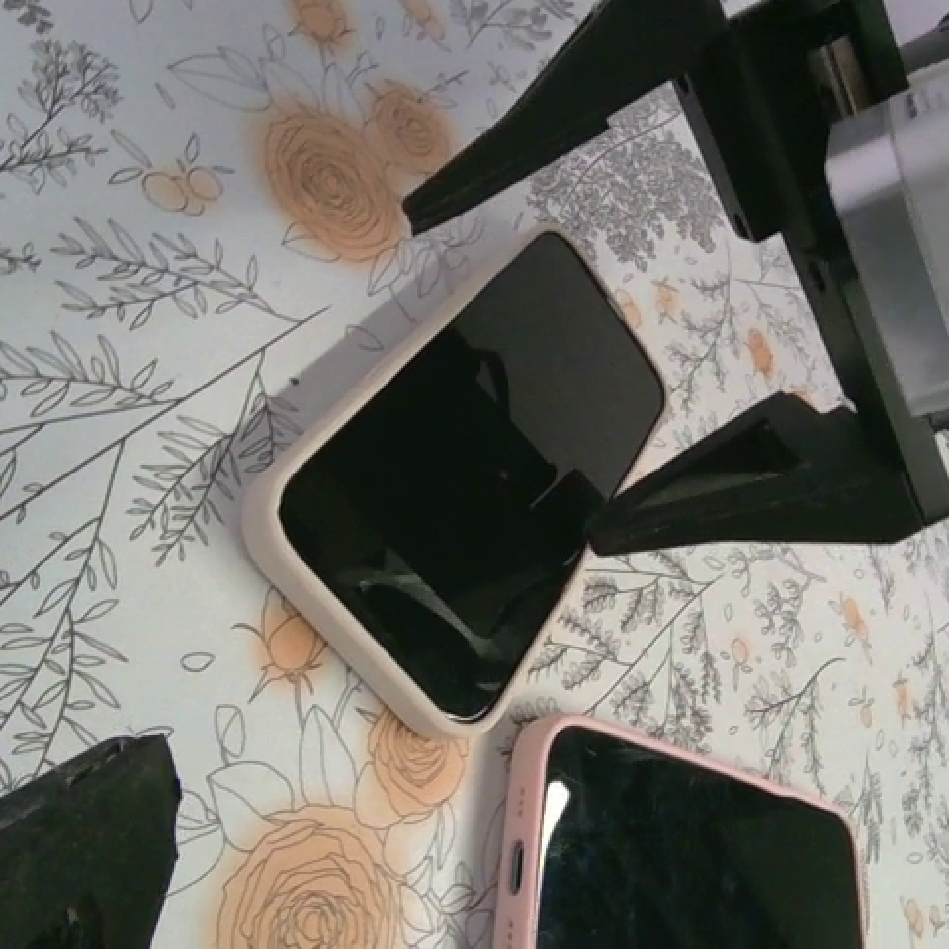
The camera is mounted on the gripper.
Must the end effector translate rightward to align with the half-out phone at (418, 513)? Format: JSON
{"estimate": false}
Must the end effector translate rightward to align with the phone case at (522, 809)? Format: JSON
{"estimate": false}
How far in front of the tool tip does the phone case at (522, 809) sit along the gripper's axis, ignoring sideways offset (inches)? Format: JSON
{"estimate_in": 2.9}
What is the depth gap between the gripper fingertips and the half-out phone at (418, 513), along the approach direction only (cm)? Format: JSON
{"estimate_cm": 10.2}
